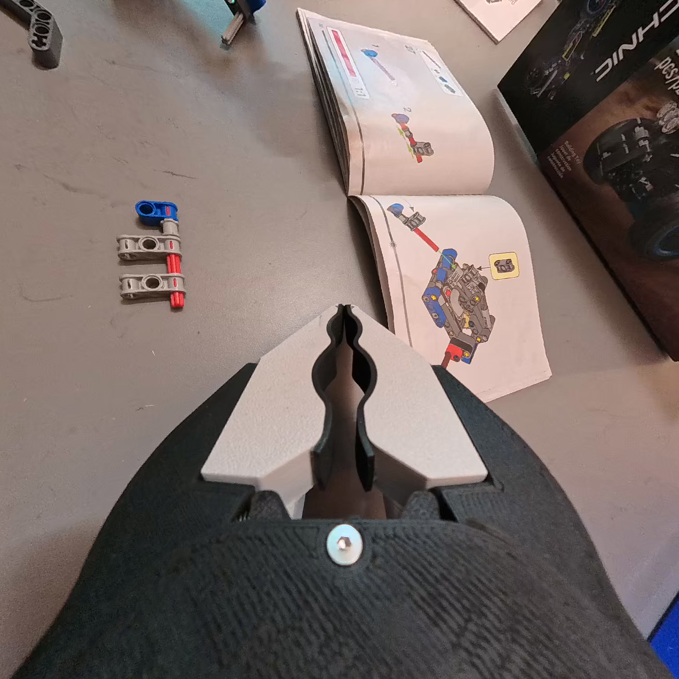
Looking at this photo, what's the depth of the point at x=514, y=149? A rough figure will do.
It's roughly 9 inches from the lens.
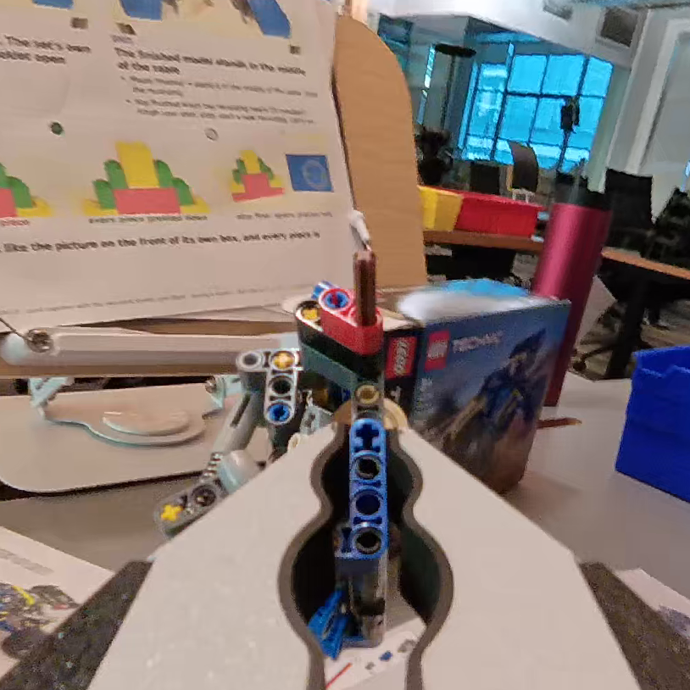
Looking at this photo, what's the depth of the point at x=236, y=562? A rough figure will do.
It's roughly 4 inches from the lens.
